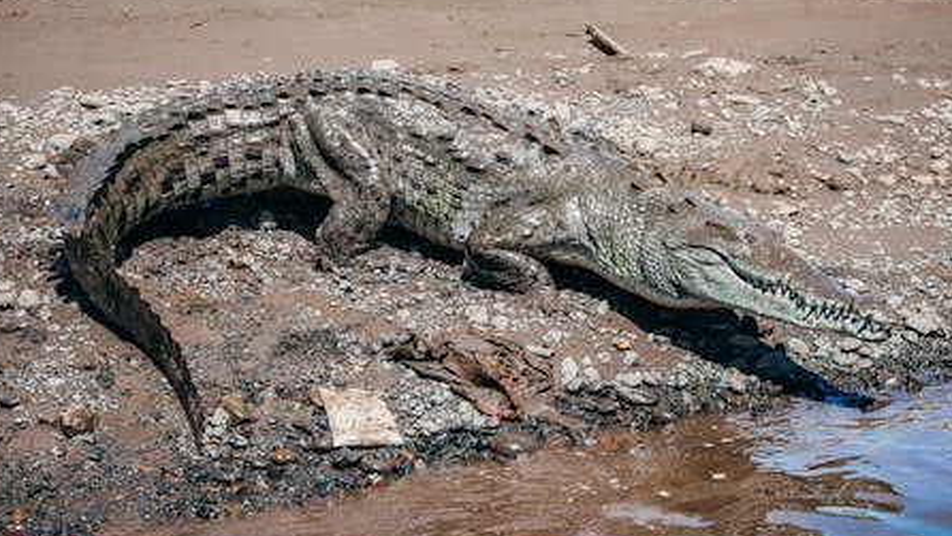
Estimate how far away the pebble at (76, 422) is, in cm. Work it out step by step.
Edge pixels: (56, 420), (96, 420)
Real size ≈ 15.4 cm
Size in pixels = 96 - 56 = 40 px
Focal length ≈ 1120 px
Depth = focal length · real size / size in pixels = 1120 · 15.4 / 40 = 431.2 cm
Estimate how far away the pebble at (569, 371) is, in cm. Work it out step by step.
Edge pixels: (569, 356), (570, 389)
Real size ≈ 14.8 cm
Size in pixels = √((570 - 569)² + (389 - 356)²) = 33 px
Depth = focal length · real size / size in pixels = 1120 · 14.8 / 33 = 502.3 cm
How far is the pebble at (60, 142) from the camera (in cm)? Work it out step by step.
Edge pixels: (46, 142), (77, 142)
Real size ≈ 18.7 cm
Size in pixels = 77 - 46 = 31 px
Depth = focal length · real size / size in pixels = 1120 · 18.7 / 31 = 675.6 cm
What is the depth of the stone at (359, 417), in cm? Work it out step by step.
Edge pixels: (315, 390), (402, 443)
Real size ≈ 41.4 cm
Size in pixels = √((402 - 315)² + (443 - 390)²) = 102 px
Depth = focal length · real size / size in pixels = 1120 · 41.4 / 102 = 454.6 cm
